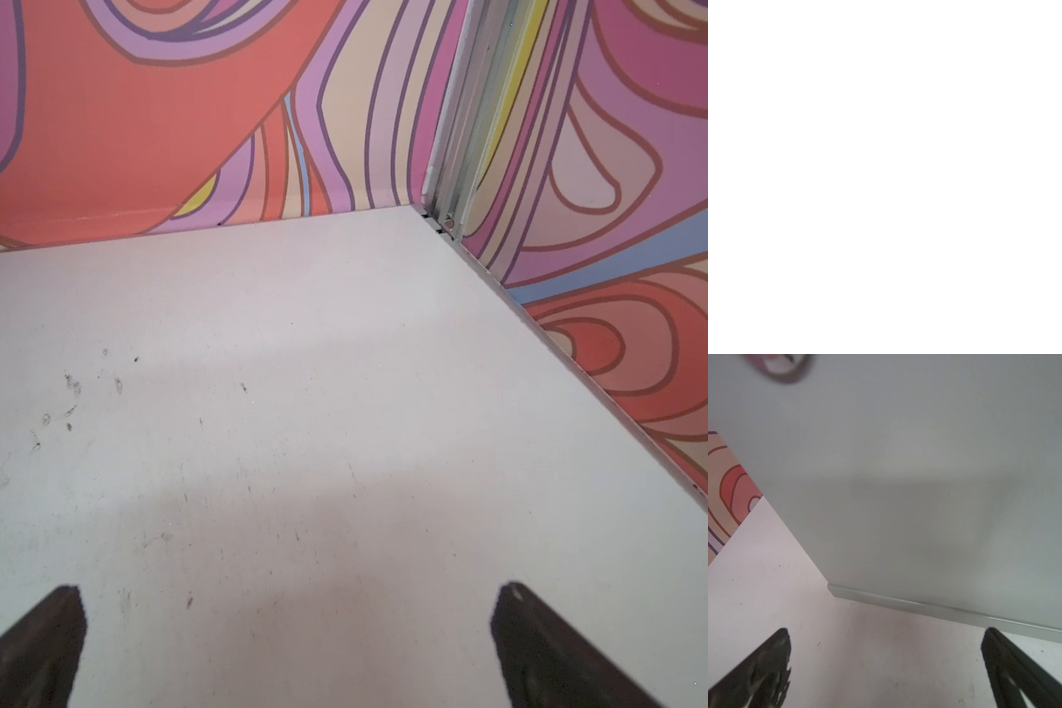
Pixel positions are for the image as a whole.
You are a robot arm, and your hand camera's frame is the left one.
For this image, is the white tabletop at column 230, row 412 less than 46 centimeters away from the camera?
yep
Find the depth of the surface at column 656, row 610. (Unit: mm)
roughly 201 millimeters
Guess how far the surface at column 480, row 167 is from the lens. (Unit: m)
roughly 0.449 meters
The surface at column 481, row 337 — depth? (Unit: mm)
roughly 313 millimeters
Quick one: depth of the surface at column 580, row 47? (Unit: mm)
roughly 335 millimeters
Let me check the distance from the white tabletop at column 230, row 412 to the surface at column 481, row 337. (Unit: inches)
roughly 7.0 inches
